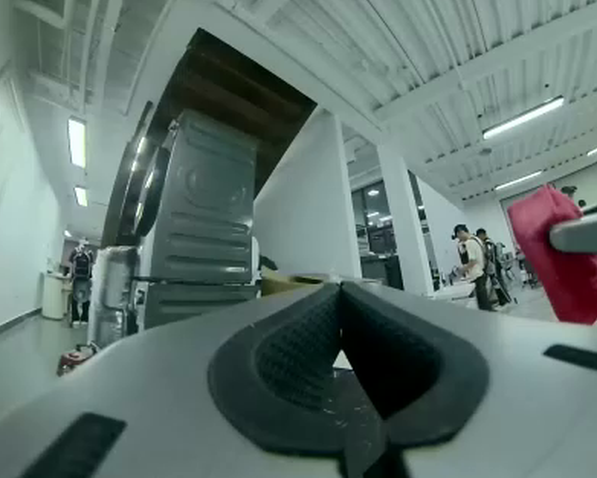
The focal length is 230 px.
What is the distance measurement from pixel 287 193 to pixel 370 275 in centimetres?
113.0

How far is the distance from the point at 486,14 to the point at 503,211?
4.017 metres

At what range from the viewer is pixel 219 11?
0.941m

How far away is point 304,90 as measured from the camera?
65.04 inches

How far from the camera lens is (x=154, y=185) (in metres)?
0.953

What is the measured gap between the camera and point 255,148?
130.4 cm

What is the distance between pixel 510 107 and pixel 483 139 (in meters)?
0.614

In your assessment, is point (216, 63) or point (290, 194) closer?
point (216, 63)

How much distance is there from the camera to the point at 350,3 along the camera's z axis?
3.411 feet

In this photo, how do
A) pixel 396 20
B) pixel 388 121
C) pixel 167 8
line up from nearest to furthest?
1. pixel 167 8
2. pixel 396 20
3. pixel 388 121

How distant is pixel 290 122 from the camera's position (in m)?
2.111

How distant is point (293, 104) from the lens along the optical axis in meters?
1.890

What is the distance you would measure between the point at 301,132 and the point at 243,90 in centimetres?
79.5

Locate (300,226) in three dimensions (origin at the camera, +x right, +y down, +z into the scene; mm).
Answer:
(12, -109, 2129)

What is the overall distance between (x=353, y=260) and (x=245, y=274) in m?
0.854

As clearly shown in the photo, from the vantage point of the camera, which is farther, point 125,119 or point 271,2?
point 125,119

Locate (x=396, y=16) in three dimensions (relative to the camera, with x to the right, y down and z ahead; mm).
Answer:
(694, -1643, 1084)

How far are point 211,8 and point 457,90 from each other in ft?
7.346

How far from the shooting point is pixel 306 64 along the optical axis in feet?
4.584

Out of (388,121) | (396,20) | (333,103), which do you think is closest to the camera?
(396,20)

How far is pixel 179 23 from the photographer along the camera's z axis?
100.0 centimetres

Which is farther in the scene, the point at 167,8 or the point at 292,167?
the point at 292,167

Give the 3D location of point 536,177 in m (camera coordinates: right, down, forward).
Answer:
(4.791, -0.911, 3.074)
